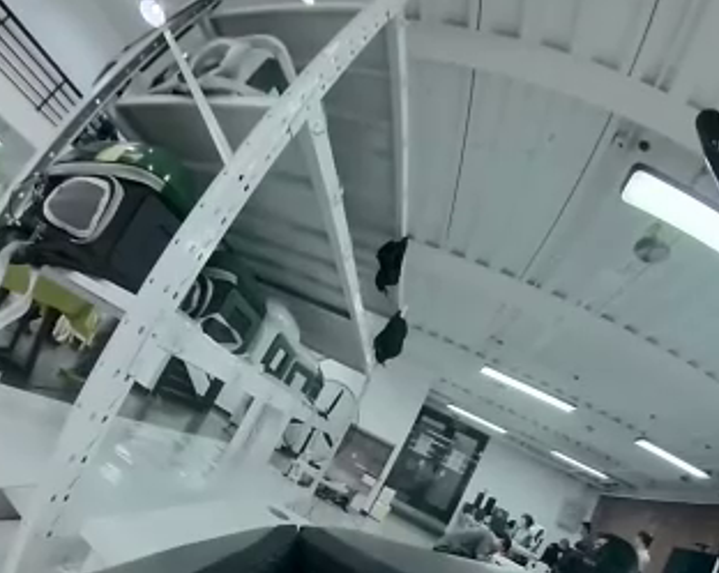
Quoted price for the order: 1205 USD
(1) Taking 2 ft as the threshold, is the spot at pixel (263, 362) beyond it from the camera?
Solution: Yes.
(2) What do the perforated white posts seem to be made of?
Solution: They seem to be made of painted metal.
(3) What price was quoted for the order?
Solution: 1205 USD
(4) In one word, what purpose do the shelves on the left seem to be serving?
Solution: Storage
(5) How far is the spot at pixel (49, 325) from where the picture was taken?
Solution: Maybe 5.6 ft.
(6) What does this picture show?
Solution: It is a tilted view of an indoor workspace with a perforated white metal rack holding bags and other items, ceiling lights above, and people in the background.
